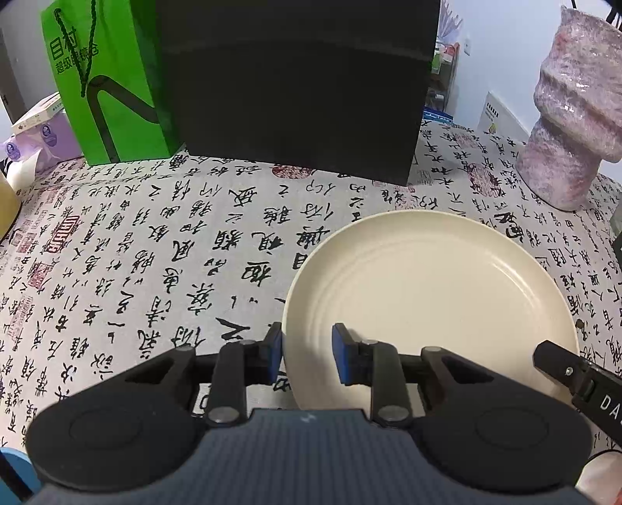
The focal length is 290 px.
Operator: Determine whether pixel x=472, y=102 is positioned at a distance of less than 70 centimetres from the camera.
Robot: No.
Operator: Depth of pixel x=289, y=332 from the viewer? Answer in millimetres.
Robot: 153 millimetres.
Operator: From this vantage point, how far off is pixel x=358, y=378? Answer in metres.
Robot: 0.10 metres.
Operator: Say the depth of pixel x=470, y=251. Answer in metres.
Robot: 0.20 metres.
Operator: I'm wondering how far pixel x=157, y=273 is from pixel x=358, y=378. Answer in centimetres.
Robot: 19 centimetres.
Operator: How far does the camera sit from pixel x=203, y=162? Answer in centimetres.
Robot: 31 centimetres.
